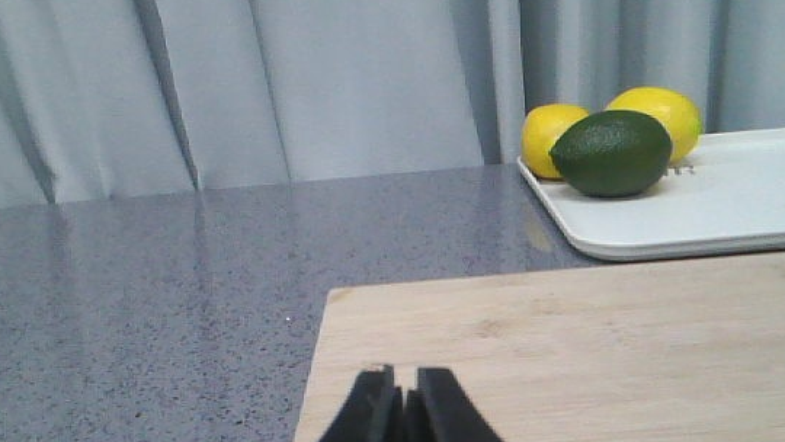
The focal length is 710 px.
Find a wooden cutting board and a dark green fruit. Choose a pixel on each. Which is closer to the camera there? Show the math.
Wooden cutting board: at (685, 397), depth ≈ 26.5 cm
Dark green fruit: at (614, 154), depth ≈ 51.9 cm
Depths: 26.5 < 51.9
Closer to the camera: wooden cutting board
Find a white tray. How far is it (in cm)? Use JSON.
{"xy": [762, 188], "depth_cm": 54.4}
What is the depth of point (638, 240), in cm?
46.3
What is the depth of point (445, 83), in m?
0.667
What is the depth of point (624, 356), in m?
0.295
